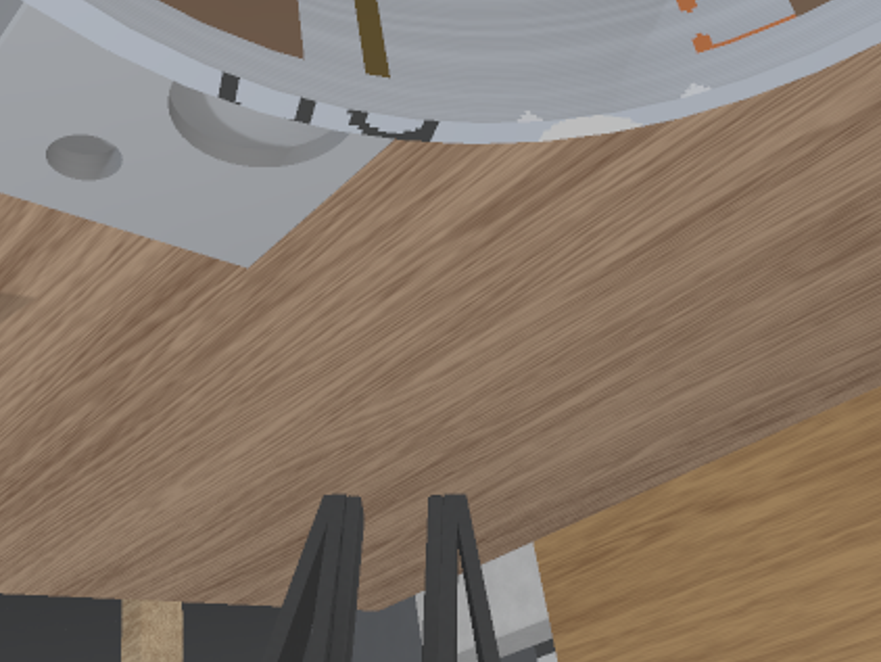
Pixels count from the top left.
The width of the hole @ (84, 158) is 1 cm.
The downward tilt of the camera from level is 28°.
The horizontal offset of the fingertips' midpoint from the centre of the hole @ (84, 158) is 4 cm.
